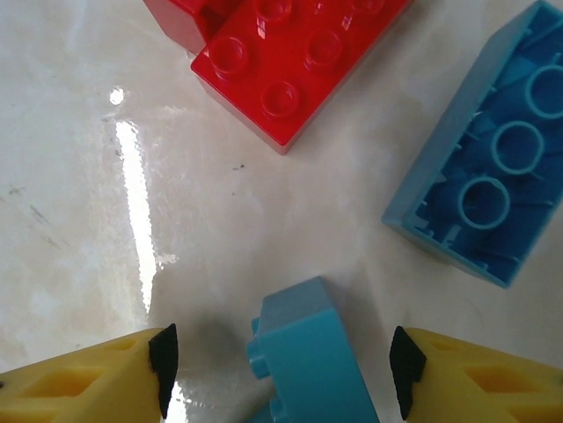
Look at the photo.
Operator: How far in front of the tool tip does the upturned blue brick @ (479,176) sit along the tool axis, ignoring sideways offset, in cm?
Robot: ~1.3cm.
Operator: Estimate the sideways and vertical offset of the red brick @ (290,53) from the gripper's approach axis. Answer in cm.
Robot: Right by 0.2cm and up by 7.1cm.
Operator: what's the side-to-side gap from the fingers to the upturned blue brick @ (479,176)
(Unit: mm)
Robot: Right by 49mm.
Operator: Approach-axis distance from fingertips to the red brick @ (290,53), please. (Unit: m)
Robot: ~0.029m.
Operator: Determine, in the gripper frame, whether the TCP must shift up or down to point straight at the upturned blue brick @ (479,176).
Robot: Up.
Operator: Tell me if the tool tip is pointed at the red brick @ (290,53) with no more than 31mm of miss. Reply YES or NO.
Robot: NO.
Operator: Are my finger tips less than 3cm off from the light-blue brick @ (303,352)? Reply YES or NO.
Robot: YES.
